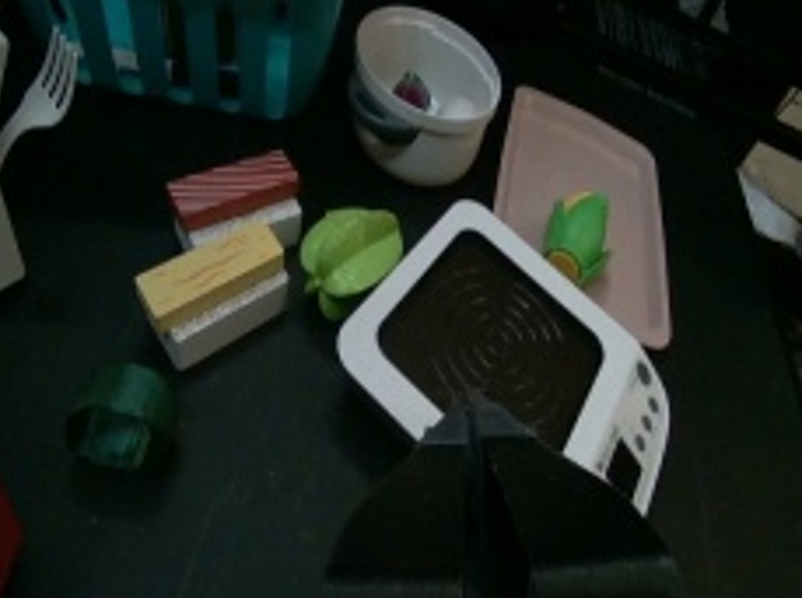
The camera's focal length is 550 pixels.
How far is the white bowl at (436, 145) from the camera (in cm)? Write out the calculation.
True size ≈ 13.1 cm
Edges: (413, 183), (434, 16)
Size in the image = √((434 − 413)² + (183 − 16)²) = 168 px
Distance from the camera = focal length × true size ÷ size in the image = 550 × 13.1 ÷ 168 = 42.9 cm
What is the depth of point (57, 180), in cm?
34.1
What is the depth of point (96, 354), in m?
0.293
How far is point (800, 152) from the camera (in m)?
0.727
